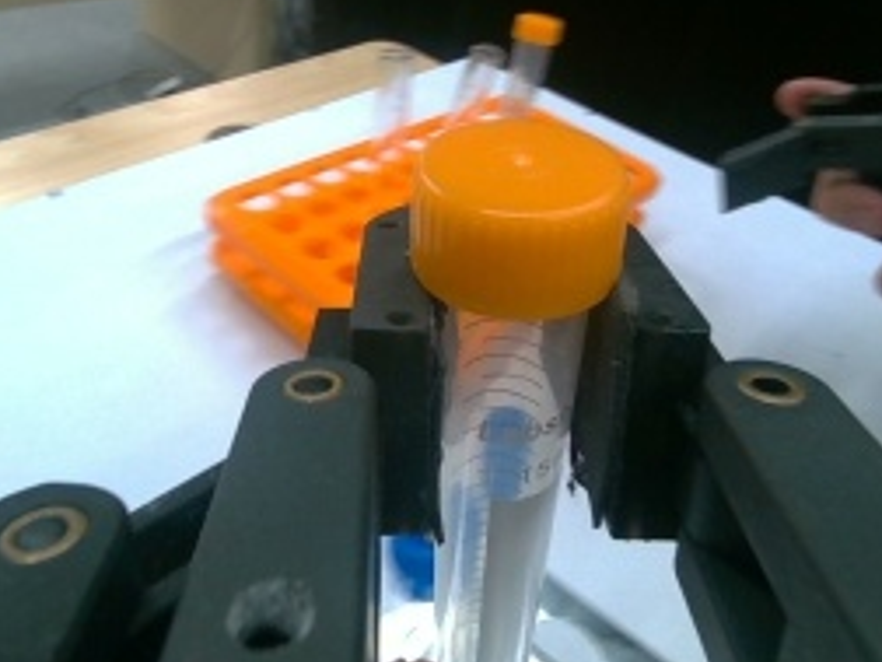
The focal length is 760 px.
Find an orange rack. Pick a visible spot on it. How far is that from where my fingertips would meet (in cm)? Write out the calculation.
Where the fingertips would meet: at (483, 272), depth ≈ 11.2 cm
Orange rack: at (288, 215), depth ≈ 35.4 cm
Forward = object depth − fingertip depth = 35.4 − 11.2 = 24.2 cm
Right of the fingertips ≈ -6.9 cm
Down from the fingertips ≈ -2.3 cm
Straight-line distance = √(forward² + right² + down²) = √(24.2² + (-6.9)² + (-2.3)²) = 25.3 cm
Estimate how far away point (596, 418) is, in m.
0.087
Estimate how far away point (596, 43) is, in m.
1.253
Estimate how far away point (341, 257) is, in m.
0.332
